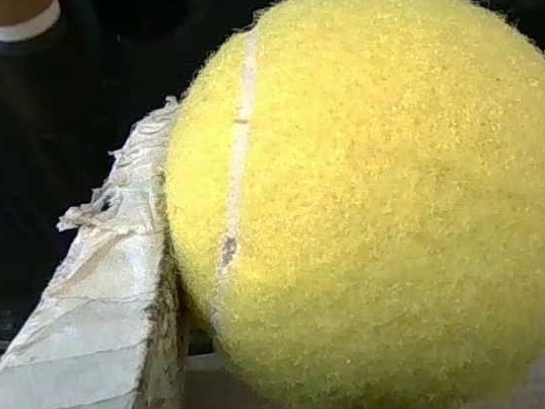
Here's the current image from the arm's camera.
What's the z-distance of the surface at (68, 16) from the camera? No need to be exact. 49 cm
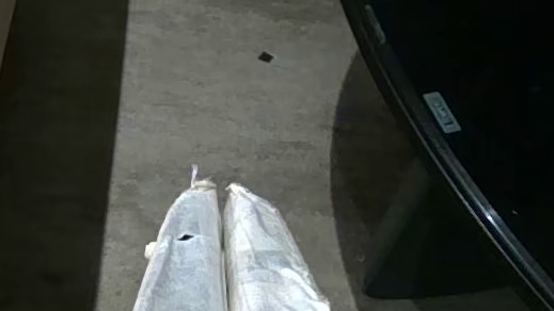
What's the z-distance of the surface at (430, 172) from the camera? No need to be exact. 38 cm
